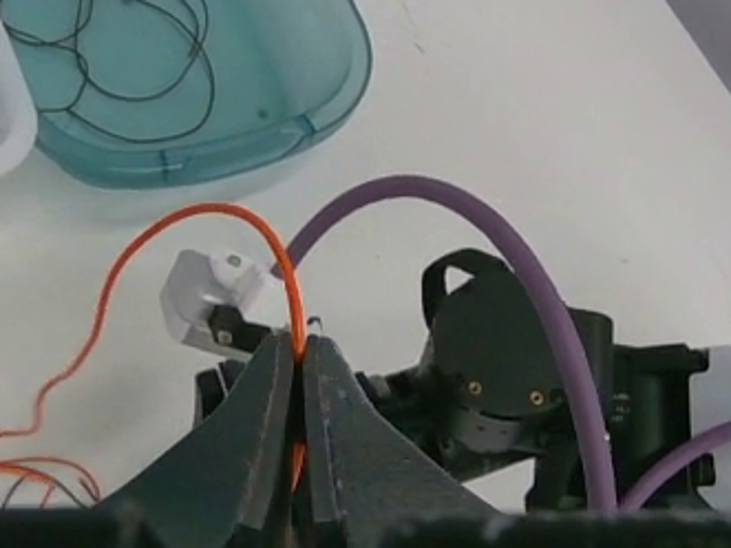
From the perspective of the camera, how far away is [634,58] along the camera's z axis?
81.2cm

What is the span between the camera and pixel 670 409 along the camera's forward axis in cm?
37.3

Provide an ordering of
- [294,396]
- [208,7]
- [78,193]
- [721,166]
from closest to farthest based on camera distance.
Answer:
[294,396] → [78,193] → [208,7] → [721,166]

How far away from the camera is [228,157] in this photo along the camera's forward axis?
0.535 meters

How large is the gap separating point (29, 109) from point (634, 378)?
345mm

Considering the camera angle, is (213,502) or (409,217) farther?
(409,217)

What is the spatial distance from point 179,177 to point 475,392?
27.7 centimetres

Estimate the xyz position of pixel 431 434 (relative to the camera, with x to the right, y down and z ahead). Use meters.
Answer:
(0.027, 0.068, 0.372)

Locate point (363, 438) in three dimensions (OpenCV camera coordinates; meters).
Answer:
(0.000, 0.018, 0.097)

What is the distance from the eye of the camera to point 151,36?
64.0 cm

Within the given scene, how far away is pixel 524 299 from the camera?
1.074 feet

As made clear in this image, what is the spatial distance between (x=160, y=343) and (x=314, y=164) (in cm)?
18.4

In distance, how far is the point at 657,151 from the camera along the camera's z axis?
0.774 meters

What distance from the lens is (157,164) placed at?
0.510m

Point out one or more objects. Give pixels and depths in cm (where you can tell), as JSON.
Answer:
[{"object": "teal tub", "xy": [336, 74], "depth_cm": 60.1}, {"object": "red-orange cable", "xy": [107, 294]}, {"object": "table", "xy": [590, 40], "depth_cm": 80.3}]

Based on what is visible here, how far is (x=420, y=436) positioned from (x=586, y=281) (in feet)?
1.169

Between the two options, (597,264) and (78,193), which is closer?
(78,193)

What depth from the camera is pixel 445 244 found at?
2.163 ft
